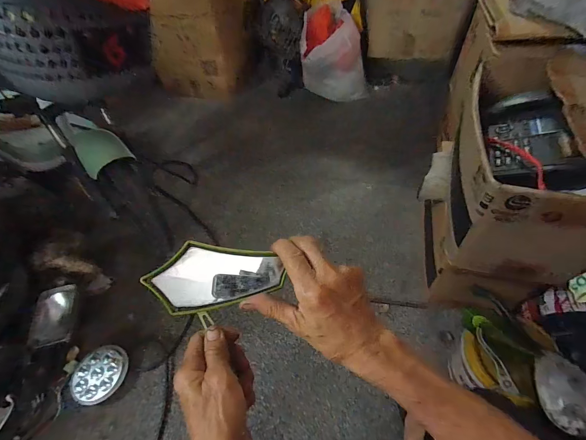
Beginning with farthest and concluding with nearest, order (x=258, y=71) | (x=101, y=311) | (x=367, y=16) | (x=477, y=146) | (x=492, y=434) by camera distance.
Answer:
(x=258, y=71) → (x=367, y=16) → (x=101, y=311) → (x=477, y=146) → (x=492, y=434)

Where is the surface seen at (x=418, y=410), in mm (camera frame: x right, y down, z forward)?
(107, 163, 246)

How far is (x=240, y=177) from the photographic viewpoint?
1.206m

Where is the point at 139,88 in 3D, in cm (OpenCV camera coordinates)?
(-62.7, -53.5, 123.8)

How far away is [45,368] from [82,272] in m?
0.268

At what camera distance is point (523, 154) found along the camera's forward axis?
52.5cm

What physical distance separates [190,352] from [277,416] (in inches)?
20.28

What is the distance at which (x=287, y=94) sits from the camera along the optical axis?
1.613m

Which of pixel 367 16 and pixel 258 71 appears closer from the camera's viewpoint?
pixel 367 16

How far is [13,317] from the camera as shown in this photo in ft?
2.578

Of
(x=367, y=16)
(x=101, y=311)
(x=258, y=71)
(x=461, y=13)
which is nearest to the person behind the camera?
(x=101, y=311)

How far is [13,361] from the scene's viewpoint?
2.403ft

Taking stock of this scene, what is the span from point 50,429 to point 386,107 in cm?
165.9

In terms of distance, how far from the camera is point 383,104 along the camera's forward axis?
58.09 inches

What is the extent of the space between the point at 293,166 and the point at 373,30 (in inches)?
27.98

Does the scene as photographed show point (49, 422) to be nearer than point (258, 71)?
Yes

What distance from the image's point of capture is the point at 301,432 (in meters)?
0.647

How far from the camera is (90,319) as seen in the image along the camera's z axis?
2.712 feet

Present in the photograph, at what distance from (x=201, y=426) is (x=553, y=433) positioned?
58.8 centimetres

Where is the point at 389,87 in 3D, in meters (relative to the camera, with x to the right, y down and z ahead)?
(0.483, -0.659, 1.512)

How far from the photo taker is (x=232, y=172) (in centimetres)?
122.6

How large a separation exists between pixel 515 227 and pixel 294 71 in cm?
135.5
